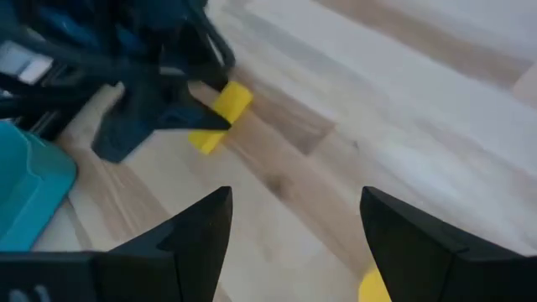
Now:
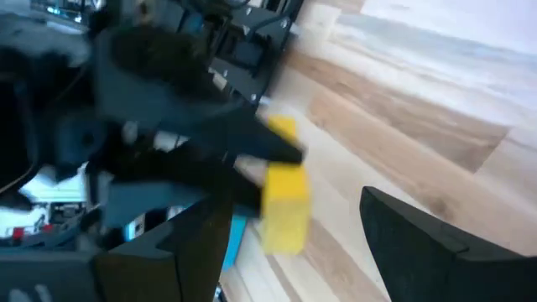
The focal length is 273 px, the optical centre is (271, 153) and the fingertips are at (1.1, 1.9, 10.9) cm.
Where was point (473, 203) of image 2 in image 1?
[302, 182]
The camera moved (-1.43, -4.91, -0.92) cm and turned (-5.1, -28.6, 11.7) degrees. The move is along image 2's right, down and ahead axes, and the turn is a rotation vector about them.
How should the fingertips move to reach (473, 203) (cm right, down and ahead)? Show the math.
Match in image 1: (302, 182)
Lens distortion: small
Without the rotation = (302, 182) rotated by (5.1, 28.6, -11.7) degrees = (465, 136)
Disparity in y = 136 - 203 = -67 px
Pixels from centre = 136 - 153 = -17 px
Depth = (focal length * move down - pixels from centre * move ahead) / disparity = (273 * (-4.91) - (-17) * (-0.92)) / (-67) = (-1340.43 - 15.64) / (-67) = -1356.07 / (-67) = 20.2 cm
Right of the camera ~ 15.1 cm
Down from the camera ~ 3.8 cm
From the fingertips = (right, down, depth) - fingertips = (15.1, 3.8, 20.2) - (1.1, 1.9, 10.9) = (14.0, 1.9, 9.3) cm
Between the fingers? no
